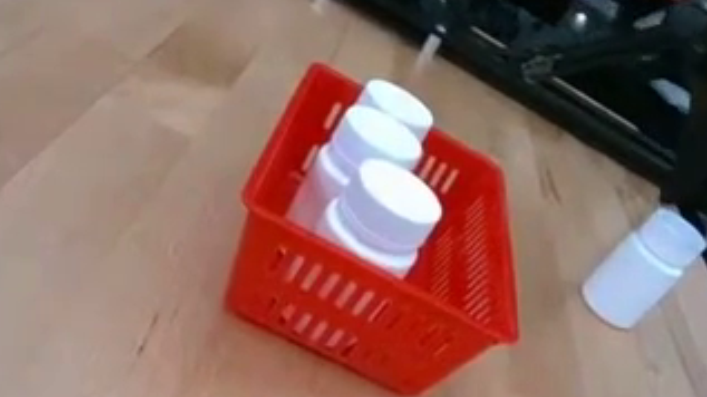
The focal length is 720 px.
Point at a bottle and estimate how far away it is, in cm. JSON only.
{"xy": [380, 221], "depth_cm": 27.4}
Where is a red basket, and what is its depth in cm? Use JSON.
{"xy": [404, 331], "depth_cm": 28.5}
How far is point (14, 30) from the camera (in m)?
0.363
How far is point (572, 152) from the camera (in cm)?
69.9
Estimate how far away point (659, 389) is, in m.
0.438
